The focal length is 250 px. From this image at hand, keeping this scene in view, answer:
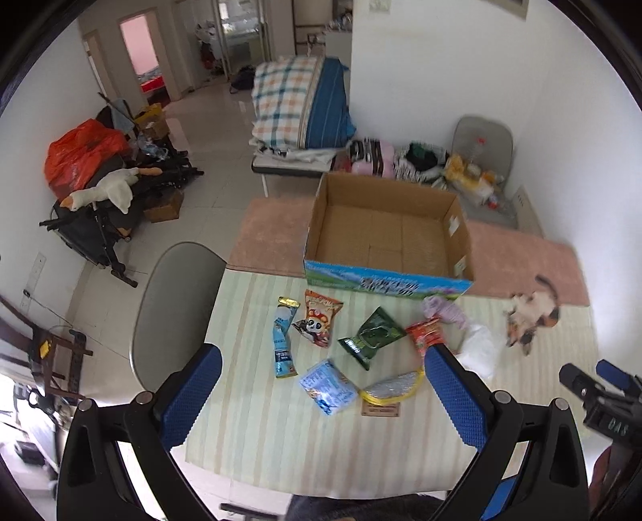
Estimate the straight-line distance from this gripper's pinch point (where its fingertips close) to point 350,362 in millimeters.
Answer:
357

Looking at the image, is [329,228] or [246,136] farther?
[246,136]

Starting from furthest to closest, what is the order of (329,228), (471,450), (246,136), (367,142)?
(246,136)
(367,142)
(329,228)
(471,450)

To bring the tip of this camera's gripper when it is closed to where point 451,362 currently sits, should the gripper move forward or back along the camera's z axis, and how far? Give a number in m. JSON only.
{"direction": "back", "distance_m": 0.035}

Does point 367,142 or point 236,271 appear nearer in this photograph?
point 236,271

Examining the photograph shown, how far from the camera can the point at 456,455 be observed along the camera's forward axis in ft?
1.132

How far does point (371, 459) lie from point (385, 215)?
1.849ft

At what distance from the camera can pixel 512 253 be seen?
22.43 inches

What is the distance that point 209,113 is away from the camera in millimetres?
2444

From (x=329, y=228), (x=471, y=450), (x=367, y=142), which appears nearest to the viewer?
(x=471, y=450)

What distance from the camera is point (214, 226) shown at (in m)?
1.512

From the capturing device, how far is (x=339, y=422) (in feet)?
1.311

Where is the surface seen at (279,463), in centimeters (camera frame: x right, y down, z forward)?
(-8.4, 36.1, 35.9)

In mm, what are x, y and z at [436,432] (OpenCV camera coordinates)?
(224, 318, 377)

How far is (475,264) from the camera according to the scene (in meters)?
0.554

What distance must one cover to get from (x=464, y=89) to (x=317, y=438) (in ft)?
4.699

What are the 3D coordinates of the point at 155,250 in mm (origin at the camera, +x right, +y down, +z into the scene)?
(-1185, -154, 1441)

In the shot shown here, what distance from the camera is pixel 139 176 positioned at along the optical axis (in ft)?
4.129

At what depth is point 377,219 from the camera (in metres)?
0.607

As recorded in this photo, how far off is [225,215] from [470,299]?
60.10 inches

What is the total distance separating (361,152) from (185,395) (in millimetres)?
1231

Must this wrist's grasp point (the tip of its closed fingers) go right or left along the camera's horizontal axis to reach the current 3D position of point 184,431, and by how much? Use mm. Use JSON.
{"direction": "left", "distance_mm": 54}

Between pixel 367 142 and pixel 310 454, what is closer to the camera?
pixel 310 454

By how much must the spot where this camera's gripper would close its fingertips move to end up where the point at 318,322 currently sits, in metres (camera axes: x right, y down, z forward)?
(-0.009, 0.060, 0.332)

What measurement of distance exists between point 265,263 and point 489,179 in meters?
1.236

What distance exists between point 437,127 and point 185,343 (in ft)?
4.599

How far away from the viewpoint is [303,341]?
1.558ft
